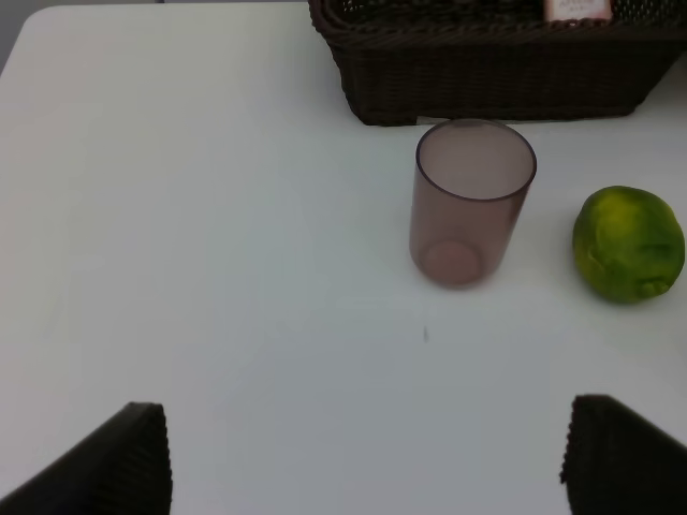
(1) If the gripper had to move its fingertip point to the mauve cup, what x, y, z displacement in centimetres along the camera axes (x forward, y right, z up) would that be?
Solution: (27.0, 7.4, 8.6)
